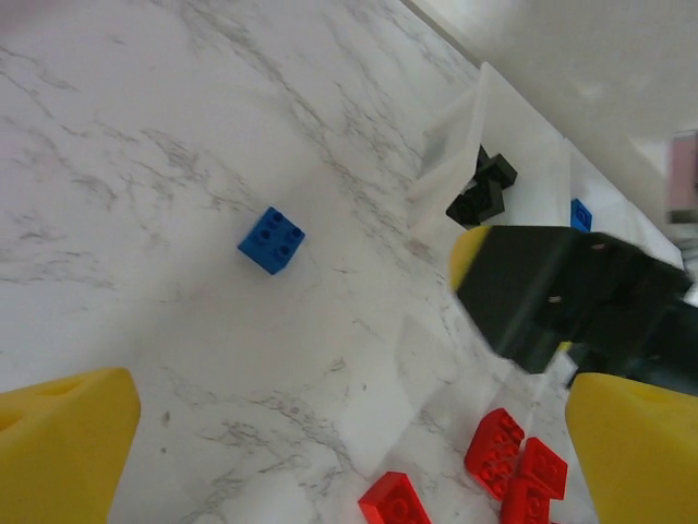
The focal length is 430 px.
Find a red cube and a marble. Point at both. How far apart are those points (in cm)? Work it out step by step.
Red cube: at (390, 501), depth ~ 26.8 cm
Marble: at (160, 120), depth ~ 28.3 cm
Gap across the image ~ 28.9 cm
Depth gap = 28.3 - 26.8 = 1.5 cm
Total distance = sqrt(gap across the image**2 + depth gap**2) = sqrt(28.9**2 + 1.5**2) = 28.9 cm
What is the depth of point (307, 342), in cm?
29.4
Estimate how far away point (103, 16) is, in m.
0.282
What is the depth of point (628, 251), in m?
0.154
